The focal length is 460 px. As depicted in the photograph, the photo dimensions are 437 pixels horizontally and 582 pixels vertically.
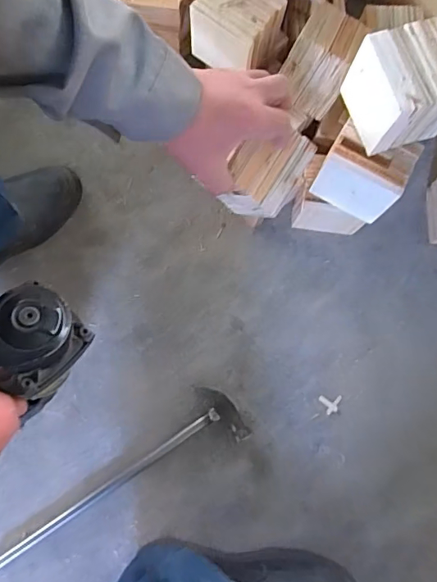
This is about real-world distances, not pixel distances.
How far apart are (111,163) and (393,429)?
0.557 metres

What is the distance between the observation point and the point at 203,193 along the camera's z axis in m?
0.684

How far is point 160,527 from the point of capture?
0.629 m

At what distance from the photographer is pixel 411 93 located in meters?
0.446

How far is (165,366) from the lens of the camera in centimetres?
64.8

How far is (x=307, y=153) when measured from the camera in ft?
1.670

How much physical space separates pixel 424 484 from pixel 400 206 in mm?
386

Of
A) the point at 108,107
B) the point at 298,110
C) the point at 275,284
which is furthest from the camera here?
the point at 275,284

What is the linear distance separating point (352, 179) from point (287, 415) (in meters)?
0.329

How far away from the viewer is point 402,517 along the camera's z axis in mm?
617

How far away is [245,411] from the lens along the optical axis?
2.131ft

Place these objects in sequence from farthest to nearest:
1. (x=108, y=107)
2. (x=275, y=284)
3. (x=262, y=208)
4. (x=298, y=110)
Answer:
(x=275, y=284)
(x=298, y=110)
(x=262, y=208)
(x=108, y=107)

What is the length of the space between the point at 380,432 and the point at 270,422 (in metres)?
0.151

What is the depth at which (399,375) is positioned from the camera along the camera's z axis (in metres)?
0.664

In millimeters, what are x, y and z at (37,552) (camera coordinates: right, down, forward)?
(-237, 339, 611)

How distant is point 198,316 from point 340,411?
23.6 cm

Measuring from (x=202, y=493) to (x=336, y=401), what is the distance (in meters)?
0.223

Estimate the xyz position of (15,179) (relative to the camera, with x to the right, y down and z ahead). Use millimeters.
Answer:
(-287, -158, 629)

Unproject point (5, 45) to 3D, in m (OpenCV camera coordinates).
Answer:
(-0.137, -0.158, 0.281)

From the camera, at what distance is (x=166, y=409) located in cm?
63.8

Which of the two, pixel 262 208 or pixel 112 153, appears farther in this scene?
pixel 112 153

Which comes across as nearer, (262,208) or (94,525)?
(262,208)

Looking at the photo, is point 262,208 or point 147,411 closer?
point 262,208
